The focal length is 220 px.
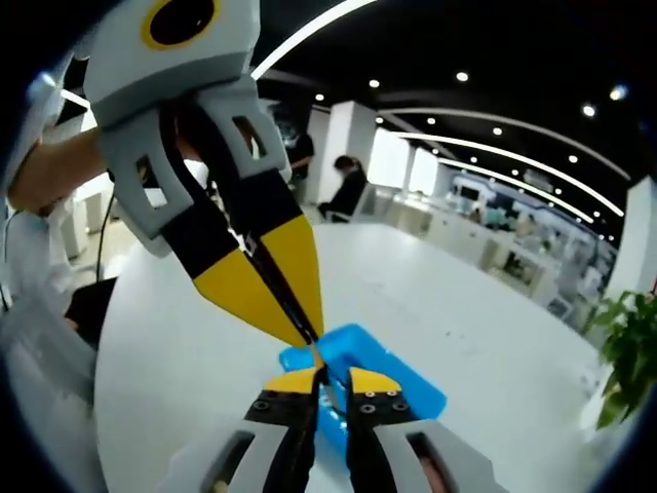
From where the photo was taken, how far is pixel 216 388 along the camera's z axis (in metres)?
0.214

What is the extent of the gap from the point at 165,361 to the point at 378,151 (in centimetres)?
431.9

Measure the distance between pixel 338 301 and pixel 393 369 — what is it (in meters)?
0.212

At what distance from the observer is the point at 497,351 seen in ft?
1.129

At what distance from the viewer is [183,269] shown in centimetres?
43.8

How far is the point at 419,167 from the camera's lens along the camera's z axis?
4354 millimetres

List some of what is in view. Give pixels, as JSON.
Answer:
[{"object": "tweezers", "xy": [317, 357]}]

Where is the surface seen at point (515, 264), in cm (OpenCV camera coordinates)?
(286.0, 5.0, 248.2)

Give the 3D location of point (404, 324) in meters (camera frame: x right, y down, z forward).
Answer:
(0.149, 0.127, 0.411)

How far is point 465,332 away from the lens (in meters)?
0.404

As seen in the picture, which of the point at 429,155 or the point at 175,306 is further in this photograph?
the point at 429,155

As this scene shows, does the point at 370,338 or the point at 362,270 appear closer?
the point at 370,338

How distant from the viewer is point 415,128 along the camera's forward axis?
3.670 metres

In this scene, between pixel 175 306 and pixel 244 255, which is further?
pixel 175 306

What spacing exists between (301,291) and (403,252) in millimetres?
784

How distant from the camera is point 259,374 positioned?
0.833 ft

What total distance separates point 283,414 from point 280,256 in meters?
0.063

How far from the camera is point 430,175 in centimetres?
453.1
